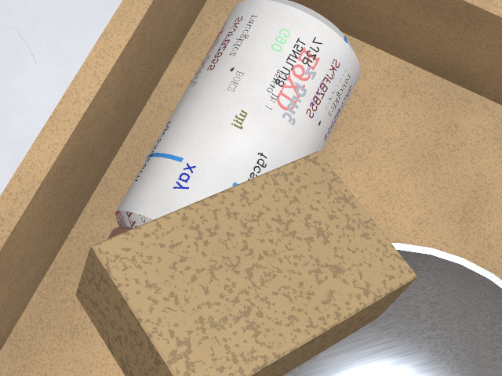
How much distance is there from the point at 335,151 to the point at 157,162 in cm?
10.6

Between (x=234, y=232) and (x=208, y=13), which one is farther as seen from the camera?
(x=208, y=13)

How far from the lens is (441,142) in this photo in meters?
0.419

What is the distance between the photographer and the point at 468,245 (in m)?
0.404

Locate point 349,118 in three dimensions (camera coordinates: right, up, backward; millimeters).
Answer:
(51, 36, -422)

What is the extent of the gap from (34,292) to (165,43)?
0.447ft

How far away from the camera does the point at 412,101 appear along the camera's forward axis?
0.426m

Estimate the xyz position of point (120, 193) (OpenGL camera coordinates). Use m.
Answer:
(-0.065, -0.003, -0.407)

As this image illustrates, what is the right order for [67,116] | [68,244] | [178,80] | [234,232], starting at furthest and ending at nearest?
[178,80]
[68,244]
[67,116]
[234,232]

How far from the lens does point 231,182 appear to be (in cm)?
33.9

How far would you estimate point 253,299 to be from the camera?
0.919 feet

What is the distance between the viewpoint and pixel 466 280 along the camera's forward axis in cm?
36.1

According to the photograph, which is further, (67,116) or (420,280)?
(420,280)

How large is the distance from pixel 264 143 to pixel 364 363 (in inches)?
4.58

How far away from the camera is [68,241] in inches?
15.70

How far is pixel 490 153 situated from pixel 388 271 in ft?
0.465

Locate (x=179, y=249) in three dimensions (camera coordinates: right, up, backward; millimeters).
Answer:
(-25, -21, -282)

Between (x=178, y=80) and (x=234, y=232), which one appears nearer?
(x=234, y=232)

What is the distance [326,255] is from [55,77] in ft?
0.653

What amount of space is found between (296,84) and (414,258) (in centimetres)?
9.2

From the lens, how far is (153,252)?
0.913 feet

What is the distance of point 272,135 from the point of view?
0.348 meters

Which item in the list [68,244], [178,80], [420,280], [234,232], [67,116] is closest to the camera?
[234,232]
